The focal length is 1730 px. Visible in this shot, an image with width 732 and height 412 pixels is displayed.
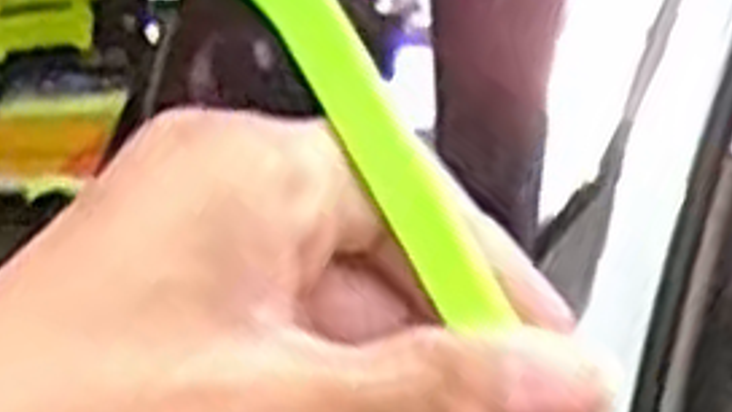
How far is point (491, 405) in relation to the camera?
0.254 m

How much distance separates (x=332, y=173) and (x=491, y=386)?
0.040 m

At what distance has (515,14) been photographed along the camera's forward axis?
117.1 centimetres

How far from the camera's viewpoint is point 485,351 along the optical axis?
25.3 centimetres

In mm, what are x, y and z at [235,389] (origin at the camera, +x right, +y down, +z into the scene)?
(-17, 24, 228)

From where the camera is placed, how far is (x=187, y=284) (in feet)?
0.775

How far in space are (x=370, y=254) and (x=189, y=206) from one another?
4.5 centimetres

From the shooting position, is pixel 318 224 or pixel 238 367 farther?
pixel 318 224

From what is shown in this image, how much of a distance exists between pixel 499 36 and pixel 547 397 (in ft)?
3.004

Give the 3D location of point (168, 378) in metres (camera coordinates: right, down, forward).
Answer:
(-0.026, 0.022, 0.224)

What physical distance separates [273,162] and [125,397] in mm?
49

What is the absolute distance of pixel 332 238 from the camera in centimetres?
26.5

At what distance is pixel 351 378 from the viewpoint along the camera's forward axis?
0.240 meters

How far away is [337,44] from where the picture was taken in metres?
0.269

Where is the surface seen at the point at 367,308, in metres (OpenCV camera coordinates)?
(0.000, 0.016, 0.279)

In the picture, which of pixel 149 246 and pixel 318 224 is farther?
pixel 318 224

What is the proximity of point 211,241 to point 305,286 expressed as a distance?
26mm

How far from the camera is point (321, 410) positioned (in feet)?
0.776

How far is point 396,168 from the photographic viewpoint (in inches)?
10.71

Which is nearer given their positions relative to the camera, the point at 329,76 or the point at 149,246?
the point at 149,246

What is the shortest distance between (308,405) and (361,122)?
5.4 cm
